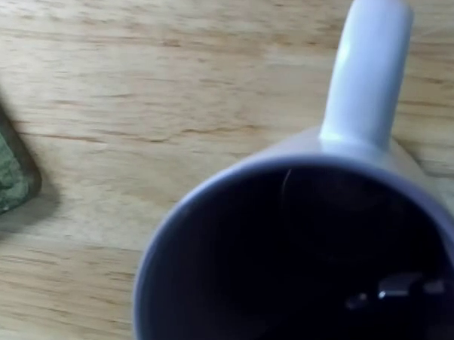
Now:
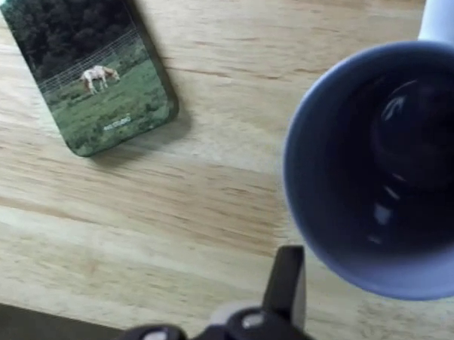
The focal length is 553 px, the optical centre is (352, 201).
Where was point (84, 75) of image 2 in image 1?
out of view
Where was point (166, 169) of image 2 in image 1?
[33, 254]
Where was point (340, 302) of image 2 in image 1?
out of view
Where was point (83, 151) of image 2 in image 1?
out of view
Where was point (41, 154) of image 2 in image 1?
out of view
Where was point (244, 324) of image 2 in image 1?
on the gripper
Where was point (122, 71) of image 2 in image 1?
out of view
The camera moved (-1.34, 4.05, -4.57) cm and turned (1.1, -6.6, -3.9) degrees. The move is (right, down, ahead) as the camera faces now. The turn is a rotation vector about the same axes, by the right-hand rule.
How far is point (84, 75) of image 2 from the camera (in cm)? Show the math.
Match in image 1: out of view, so can't triangulate
Estimated depth ≈ 31.4 cm
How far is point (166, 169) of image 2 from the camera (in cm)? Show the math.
Match in image 1: (33, 254)
Lens distortion: small
Corrected for the turn = (33, 254) rotated by (-1.1, 6.6, 3.9) degrees = (109, 243)
Disparity in y = 243 − 169 = 74 px
Pixels from centre = 243 − 201 = 42 px
Depth = (focal length × move down − pixels from centre × move ahead) / disparity = (553 × 4.05 − 42 × (-4.57)) / 74 = (2239.65 − (-191.94)) / 74 = 2431.59 / 74 = 32.9 cm
